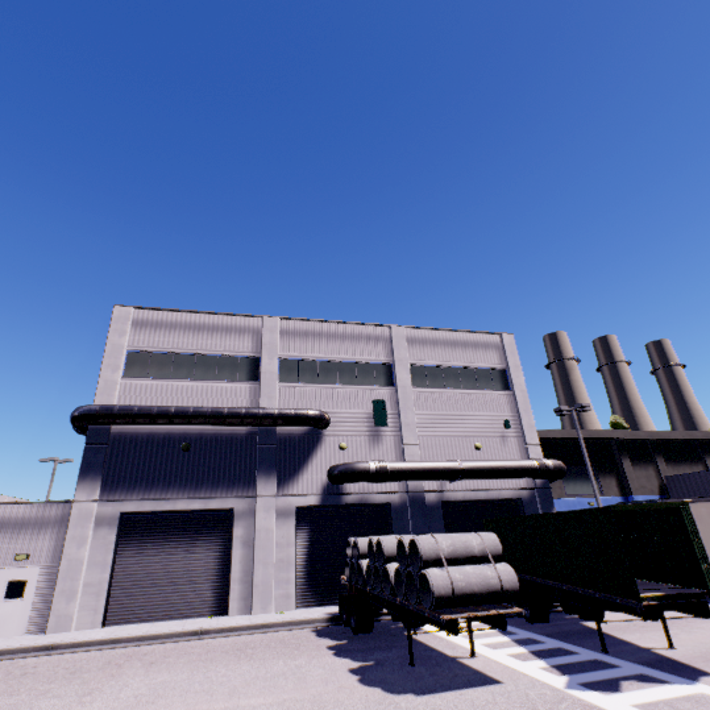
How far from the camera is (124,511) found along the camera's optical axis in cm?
1924

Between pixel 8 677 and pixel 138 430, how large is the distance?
10.1 metres

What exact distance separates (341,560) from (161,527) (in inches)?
345

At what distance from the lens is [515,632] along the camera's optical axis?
14873 mm

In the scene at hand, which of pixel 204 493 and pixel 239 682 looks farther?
pixel 204 493

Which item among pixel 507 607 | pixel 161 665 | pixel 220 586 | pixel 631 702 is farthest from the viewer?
pixel 220 586

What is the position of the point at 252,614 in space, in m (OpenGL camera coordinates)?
(-4.56, -11.51, -18.98)

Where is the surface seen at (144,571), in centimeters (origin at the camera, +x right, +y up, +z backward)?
(-940, -967, -1889)

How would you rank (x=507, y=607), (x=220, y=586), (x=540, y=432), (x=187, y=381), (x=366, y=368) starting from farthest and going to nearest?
(x=540, y=432), (x=366, y=368), (x=187, y=381), (x=220, y=586), (x=507, y=607)

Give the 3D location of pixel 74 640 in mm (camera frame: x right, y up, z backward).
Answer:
(-10097, -10314, -15283)

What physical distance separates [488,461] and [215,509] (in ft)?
47.5

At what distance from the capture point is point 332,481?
2207 centimetres

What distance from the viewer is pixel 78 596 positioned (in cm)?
1754

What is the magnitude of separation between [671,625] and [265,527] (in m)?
16.0

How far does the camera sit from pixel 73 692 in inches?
427

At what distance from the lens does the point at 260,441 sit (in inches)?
862

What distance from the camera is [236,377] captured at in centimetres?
2321

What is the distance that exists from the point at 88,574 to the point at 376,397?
52.1ft

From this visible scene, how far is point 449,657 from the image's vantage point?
12357 millimetres

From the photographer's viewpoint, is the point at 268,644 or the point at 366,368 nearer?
the point at 268,644

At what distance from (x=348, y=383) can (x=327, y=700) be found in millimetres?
16340

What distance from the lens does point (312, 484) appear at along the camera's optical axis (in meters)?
22.0

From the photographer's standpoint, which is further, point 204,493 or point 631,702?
point 204,493
